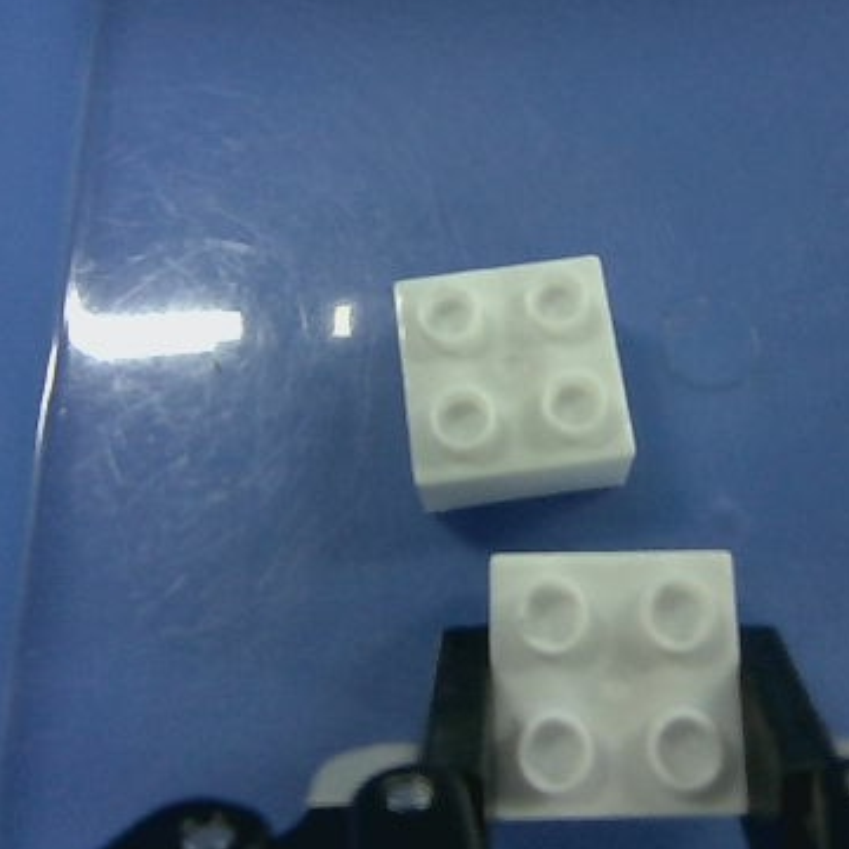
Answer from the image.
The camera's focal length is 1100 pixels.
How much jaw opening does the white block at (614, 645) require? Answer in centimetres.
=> Close to 3.0 cm.
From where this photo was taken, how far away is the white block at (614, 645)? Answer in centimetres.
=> It's about 13.7 cm away.
